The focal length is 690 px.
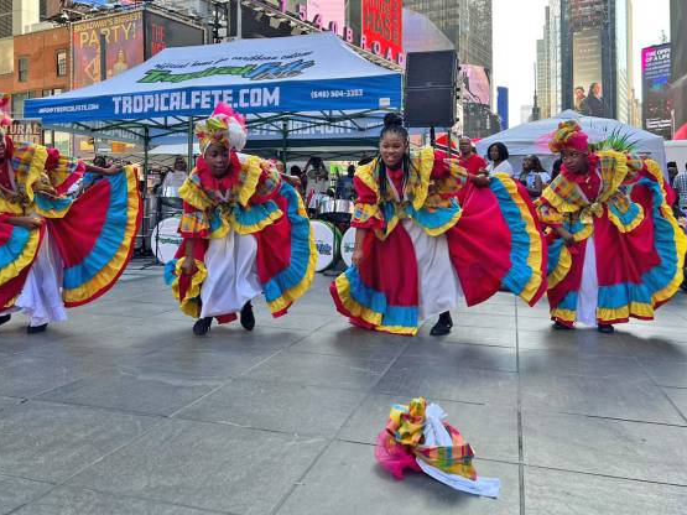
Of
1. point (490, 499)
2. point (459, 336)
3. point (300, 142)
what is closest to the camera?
point (490, 499)

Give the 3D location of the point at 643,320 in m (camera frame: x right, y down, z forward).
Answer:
(2.57, 0.54, 6.05)

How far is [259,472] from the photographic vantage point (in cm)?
257

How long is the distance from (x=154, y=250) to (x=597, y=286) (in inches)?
325

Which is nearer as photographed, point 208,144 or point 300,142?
point 208,144

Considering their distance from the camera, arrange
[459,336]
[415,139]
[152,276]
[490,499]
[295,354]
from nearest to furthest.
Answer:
[490,499] → [295,354] → [459,336] → [152,276] → [415,139]

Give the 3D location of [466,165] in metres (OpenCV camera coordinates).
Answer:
(1.21, -0.92, 6.90)

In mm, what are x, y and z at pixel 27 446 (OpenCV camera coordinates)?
(-1310, 784, 2796)

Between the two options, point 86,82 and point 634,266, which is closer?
point 634,266

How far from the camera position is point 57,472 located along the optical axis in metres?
2.53

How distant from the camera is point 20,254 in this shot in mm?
5275

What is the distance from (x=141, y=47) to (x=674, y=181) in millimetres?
25700

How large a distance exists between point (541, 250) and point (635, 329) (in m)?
1.22

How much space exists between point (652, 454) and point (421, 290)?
288 centimetres

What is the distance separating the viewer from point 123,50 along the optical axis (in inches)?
1270

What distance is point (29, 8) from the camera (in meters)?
41.5

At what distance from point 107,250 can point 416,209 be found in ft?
8.59

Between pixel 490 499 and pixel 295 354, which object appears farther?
pixel 295 354

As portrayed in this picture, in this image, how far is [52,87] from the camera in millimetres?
35571

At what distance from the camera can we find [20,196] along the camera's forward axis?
5375 mm

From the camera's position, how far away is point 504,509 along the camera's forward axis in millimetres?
2335

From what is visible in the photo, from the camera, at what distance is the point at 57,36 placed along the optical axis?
35.5 m

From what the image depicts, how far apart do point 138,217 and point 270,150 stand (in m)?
11.9
